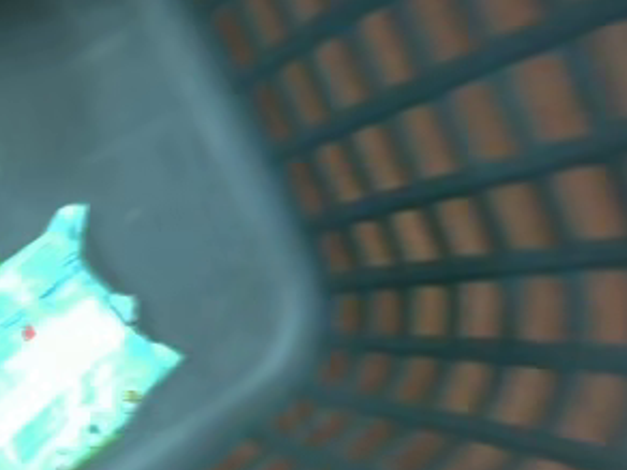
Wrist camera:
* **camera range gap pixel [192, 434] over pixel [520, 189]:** 2.3 in.
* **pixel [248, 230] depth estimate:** 12.4 in.
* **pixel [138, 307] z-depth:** 11.1 in.
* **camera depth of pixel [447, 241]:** 10.2 in.
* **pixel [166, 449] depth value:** 11.0 in.
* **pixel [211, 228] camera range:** 12.0 in.
